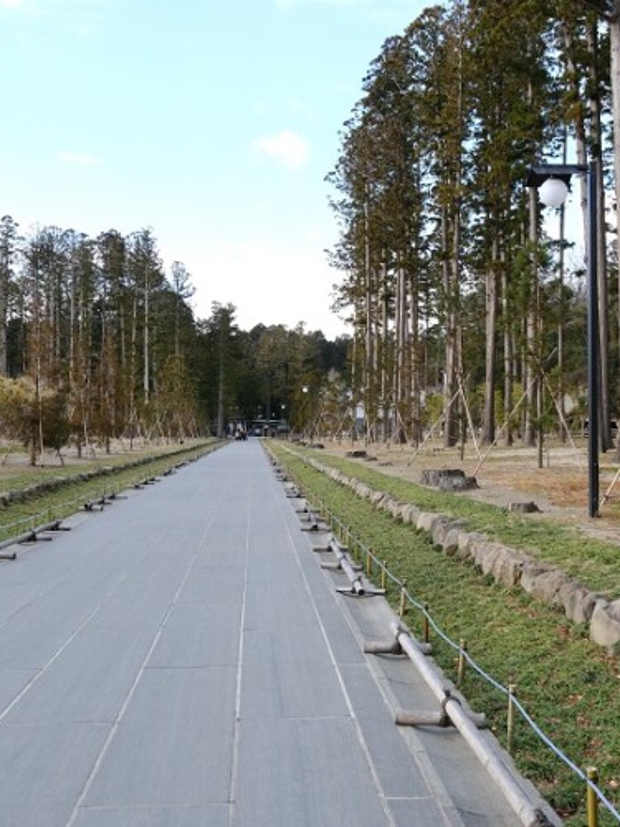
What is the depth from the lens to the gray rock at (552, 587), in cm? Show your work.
Opposite edges: (559, 570), (545, 604)
True span across the view ≈ 25.4 cm
Span in the image = √((559 - 545)² + (604 - 570)²) = 37 px
Focal length ≈ 860 px
Distance = focal length × true span / span in the image = 860 × 25.4 / 37 = 590.4 cm
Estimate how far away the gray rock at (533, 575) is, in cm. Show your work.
Opposite edges: (546, 565), (525, 591)
True span across the view ≈ 25.2 cm
Span in the image = √((546 - 525)² + (591 - 565)²) = 33 px
Distance = focal length × true span / span in the image = 860 × 25.2 / 33 = 656.7 cm
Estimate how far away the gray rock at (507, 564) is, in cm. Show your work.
Opposite edges: (513, 549), (502, 585)
True span across the view ≈ 29.6 cm
Span in the image = √((513 - 502)² + (585 - 549)²) = 38 px
Distance = focal length × true span / span in the image = 860 × 29.6 / 38 = 669.9 cm
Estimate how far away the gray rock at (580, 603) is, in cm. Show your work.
Opposite edges: (581, 585), (568, 620)
True span across the view ≈ 23.9 cm
Span in the image = √((581 - 568)² + (620 - 585)²) = 37 px
Distance = focal length × true span / span in the image = 860 × 23.9 / 37 = 555.5 cm
